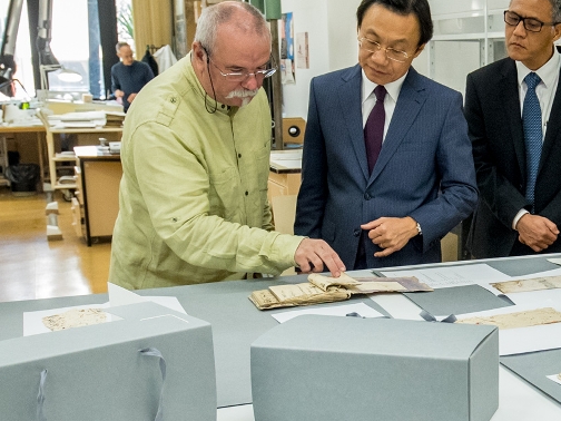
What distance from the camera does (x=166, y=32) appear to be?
39.5 feet

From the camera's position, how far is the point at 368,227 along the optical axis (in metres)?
2.12

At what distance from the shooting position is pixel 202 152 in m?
2.11

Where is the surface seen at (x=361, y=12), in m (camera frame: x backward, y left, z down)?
(-2.46, -0.23, -0.55)

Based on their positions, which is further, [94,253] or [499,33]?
[94,253]

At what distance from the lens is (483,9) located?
196 inches

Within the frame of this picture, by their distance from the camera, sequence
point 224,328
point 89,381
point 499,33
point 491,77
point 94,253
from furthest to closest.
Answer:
1. point 94,253
2. point 499,33
3. point 491,77
4. point 224,328
5. point 89,381

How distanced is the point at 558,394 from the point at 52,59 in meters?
4.94

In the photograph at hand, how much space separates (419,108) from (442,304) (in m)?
0.76

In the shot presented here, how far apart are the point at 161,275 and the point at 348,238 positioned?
1.77ft

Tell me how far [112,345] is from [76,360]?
0.17ft

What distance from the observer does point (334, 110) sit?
2444 millimetres

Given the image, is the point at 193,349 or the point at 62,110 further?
the point at 62,110

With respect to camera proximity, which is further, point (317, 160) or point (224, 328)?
point (317, 160)

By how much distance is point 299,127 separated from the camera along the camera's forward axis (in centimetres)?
646

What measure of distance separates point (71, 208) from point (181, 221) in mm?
6572

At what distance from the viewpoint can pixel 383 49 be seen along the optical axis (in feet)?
7.75

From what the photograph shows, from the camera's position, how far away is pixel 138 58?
39.3ft

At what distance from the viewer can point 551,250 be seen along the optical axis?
2805 millimetres

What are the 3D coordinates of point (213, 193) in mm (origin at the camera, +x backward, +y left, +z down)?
(-2174, 170, -40)

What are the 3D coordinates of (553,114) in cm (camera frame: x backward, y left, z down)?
(-284, -91, -32)

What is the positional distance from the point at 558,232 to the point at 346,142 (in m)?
0.79

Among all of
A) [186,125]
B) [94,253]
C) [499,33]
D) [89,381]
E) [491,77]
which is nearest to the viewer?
[89,381]
